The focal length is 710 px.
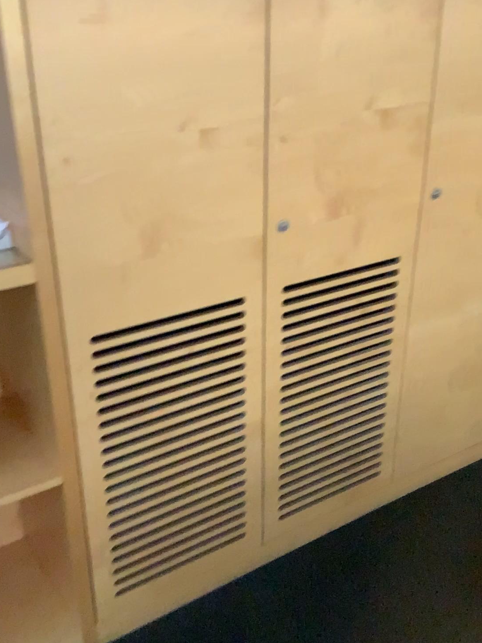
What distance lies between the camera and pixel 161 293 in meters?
1.61

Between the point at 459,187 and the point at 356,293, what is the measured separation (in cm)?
44

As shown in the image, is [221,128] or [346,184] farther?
[346,184]

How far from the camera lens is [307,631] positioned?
1.89 meters

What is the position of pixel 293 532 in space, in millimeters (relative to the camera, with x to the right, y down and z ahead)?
(163, 648, 2174)

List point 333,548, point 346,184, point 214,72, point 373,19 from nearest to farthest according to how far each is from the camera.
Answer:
1. point 214,72
2. point 373,19
3. point 346,184
4. point 333,548

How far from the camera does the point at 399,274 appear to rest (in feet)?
6.71

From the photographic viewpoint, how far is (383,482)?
7.71 ft

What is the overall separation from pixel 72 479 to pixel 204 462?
0.37m

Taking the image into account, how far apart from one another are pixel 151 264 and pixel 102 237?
5.5 inches

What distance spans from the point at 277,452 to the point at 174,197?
0.84m

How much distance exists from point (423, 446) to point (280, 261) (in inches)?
39.4

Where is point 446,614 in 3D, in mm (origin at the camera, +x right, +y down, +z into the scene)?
(560, 801, 1941)

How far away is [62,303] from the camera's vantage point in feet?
4.86

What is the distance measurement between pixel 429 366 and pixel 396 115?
0.84 meters

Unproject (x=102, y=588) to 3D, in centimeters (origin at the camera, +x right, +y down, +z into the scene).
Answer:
(-36, 69, 180)

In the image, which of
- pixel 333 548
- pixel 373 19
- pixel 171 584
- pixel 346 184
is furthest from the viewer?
pixel 333 548

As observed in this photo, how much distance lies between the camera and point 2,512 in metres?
2.10

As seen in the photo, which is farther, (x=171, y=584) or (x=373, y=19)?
(x=171, y=584)

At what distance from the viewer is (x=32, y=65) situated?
1.29 m

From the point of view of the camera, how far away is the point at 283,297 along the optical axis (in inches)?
72.2

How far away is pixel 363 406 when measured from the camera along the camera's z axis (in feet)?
7.11

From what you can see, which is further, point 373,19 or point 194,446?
point 194,446
